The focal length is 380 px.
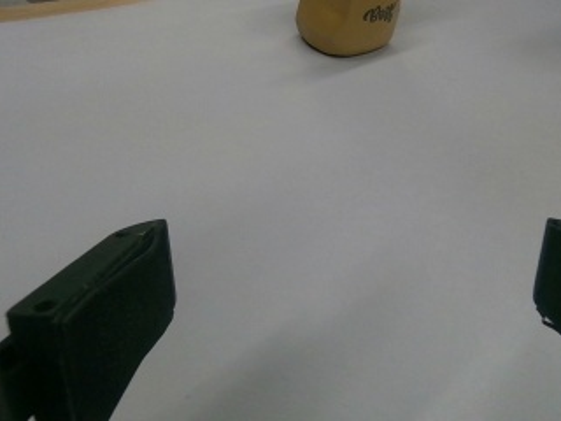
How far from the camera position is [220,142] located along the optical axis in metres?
0.22

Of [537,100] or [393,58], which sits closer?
[537,100]

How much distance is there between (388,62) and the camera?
0.996ft

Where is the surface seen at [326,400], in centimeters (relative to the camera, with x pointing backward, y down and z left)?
(-12.6, 6.4, -1.6)

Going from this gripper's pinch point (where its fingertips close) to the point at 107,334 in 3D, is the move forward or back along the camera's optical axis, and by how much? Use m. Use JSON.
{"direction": "back", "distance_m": 0.043}

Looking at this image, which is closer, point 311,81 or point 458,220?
point 458,220

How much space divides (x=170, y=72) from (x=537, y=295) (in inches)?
10.31

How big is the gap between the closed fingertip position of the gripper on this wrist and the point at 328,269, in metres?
0.05

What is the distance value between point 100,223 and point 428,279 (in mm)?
148

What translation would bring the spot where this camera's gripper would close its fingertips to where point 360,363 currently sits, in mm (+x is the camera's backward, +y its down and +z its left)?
(-23, 48, -9)

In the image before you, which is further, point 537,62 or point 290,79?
point 537,62

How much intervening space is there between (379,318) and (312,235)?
48mm

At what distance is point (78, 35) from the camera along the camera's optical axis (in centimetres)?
30.9

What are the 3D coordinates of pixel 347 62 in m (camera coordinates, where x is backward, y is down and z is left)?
(-0.300, -0.118, -0.054)

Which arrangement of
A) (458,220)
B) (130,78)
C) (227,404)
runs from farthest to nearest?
(130,78) → (458,220) → (227,404)

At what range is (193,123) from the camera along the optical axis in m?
0.23

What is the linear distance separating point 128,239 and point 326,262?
101mm

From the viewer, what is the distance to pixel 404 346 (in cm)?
14.0

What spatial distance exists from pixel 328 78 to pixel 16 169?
201 mm

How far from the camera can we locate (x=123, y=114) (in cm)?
23.7

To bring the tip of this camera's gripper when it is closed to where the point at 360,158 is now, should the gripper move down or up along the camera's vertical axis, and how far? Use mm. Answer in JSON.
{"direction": "up", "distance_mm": 37}

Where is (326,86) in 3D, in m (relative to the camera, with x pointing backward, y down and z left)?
(-0.271, -0.089, -0.034)

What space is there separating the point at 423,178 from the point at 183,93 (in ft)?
0.53

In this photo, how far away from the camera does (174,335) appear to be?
0.14 metres

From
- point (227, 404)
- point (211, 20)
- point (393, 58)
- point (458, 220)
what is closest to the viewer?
point (227, 404)

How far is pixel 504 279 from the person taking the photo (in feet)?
0.53

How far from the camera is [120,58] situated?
28.6cm
